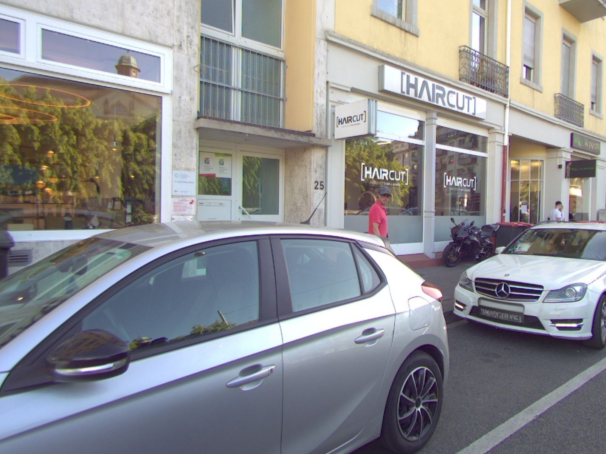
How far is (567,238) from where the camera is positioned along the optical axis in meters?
7.23

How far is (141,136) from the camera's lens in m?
7.53

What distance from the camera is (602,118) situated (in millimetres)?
16361

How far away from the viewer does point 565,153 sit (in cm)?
1435

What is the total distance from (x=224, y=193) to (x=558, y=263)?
5310 millimetres

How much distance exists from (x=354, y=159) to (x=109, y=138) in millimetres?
8498

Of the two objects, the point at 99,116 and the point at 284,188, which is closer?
the point at 284,188

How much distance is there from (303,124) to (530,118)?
8658 millimetres

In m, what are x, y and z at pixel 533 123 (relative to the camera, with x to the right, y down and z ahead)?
(7.34, -3.18, 12.84)

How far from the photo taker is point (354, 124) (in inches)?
295

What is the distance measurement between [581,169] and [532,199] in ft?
8.17

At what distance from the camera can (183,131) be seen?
625 centimetres

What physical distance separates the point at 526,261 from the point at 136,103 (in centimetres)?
687

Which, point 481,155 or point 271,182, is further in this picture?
point 481,155

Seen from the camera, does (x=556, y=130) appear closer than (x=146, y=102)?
No

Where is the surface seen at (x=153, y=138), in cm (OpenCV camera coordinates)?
(-236, -136, 685)

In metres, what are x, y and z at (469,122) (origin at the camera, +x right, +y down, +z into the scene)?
(4.51, -2.72, 11.04)

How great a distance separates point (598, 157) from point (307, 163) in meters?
15.1

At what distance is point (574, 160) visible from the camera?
1443 centimetres

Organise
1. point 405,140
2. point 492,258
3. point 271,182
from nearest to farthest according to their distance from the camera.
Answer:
point 492,258
point 271,182
point 405,140

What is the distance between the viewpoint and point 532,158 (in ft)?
52.9

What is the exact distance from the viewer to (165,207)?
618cm

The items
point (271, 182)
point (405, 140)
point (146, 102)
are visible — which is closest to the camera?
point (146, 102)
